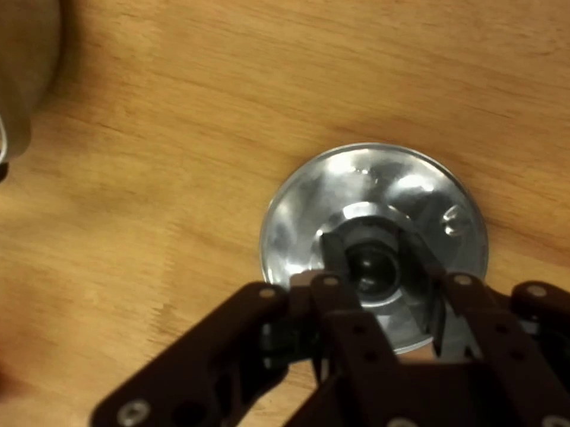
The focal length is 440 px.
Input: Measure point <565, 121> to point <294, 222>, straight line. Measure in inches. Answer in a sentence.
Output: They're about 4.6 inches apart.
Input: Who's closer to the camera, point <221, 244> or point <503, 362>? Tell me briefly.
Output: Point <503, 362>.
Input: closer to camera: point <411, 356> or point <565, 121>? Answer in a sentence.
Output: Point <565, 121> is nearer.
